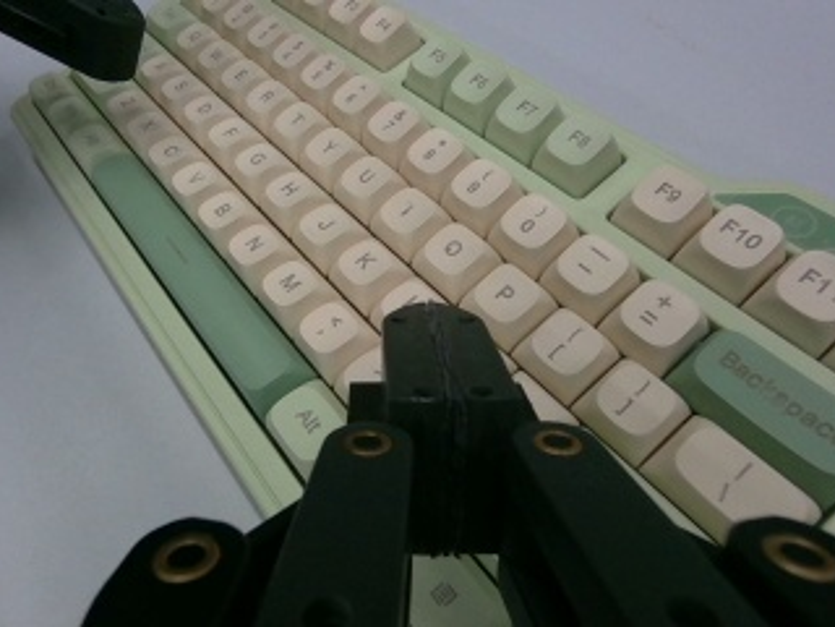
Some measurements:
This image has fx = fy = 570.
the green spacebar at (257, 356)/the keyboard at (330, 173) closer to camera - the green spacebar
